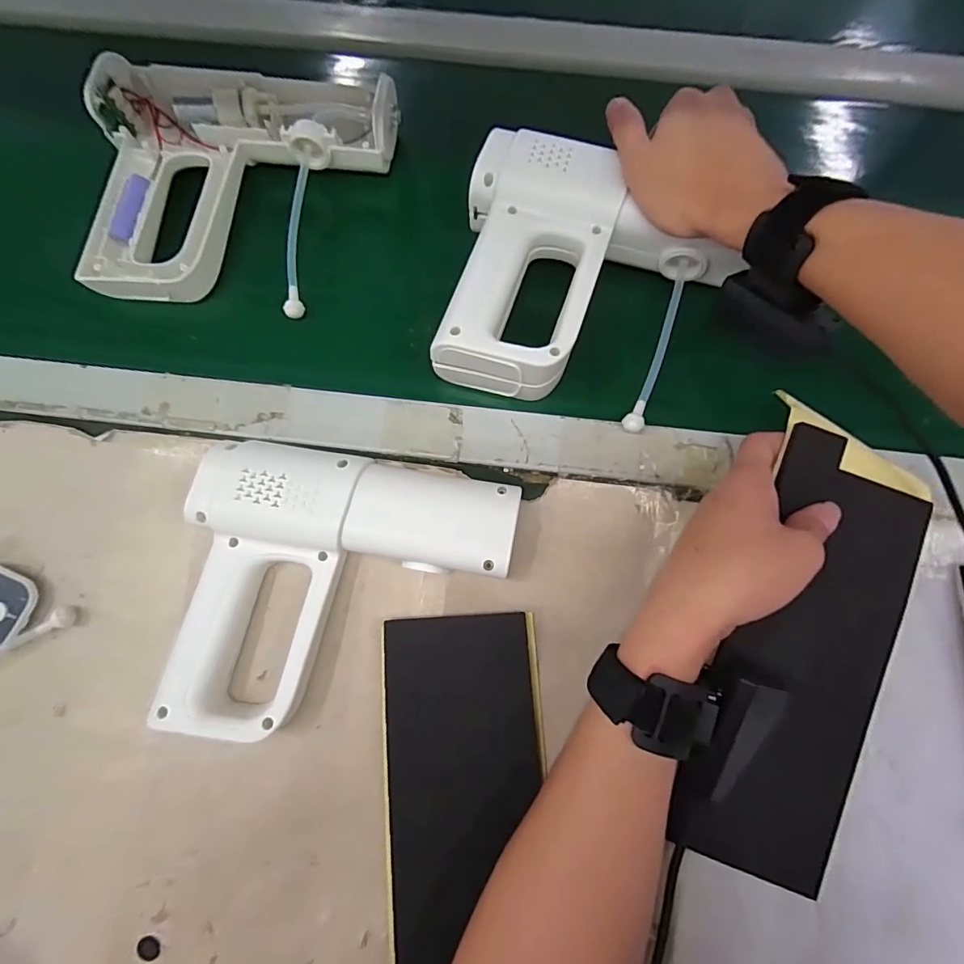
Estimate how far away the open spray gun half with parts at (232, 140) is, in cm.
37.2
